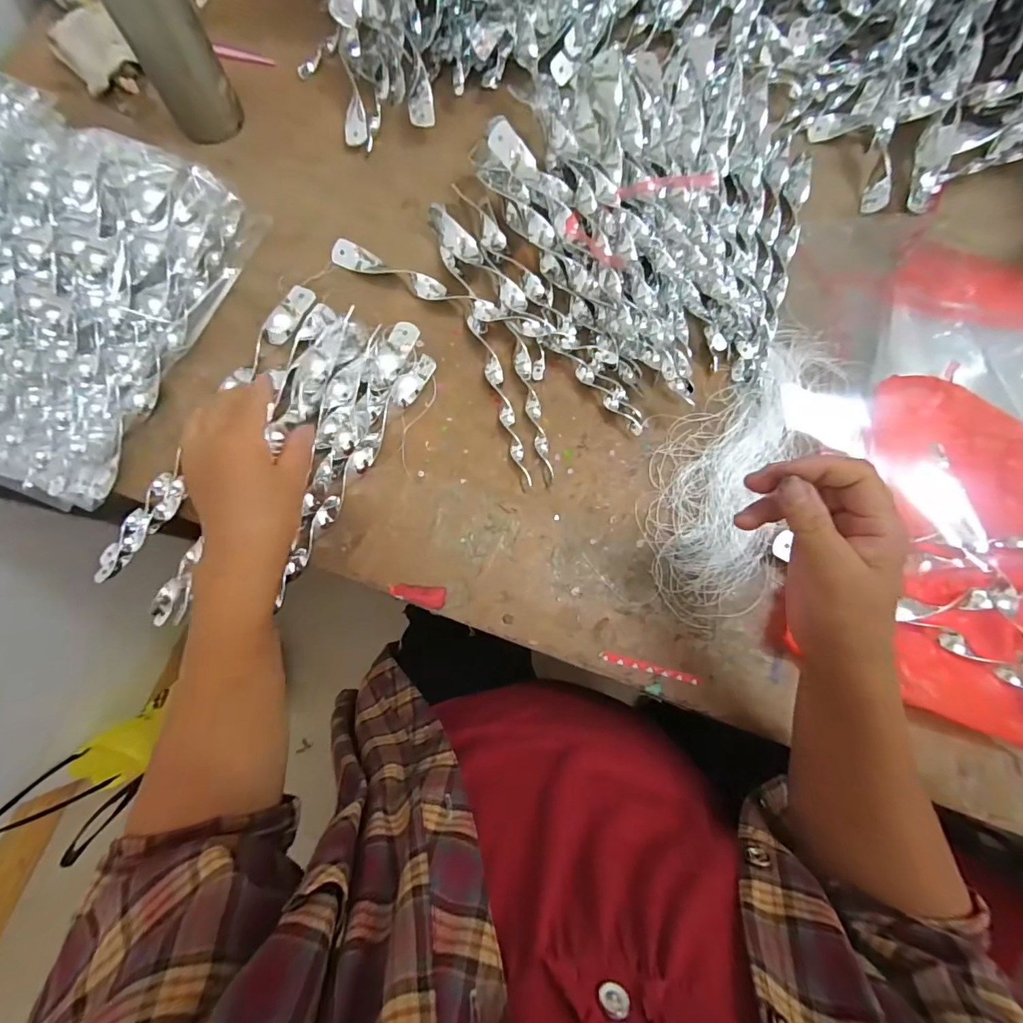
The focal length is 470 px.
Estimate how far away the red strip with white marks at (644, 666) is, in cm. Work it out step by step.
Endpoints: (600, 655), (700, 681)
True size ≈ 8.5 cm
Size in pixels = √((700 − 600)² + (681 − 655)²) = 103 px
Distance from the camera = focal length × true size ÷ size in pixels = 470 × 8.5 ÷ 103 = 38.8 cm
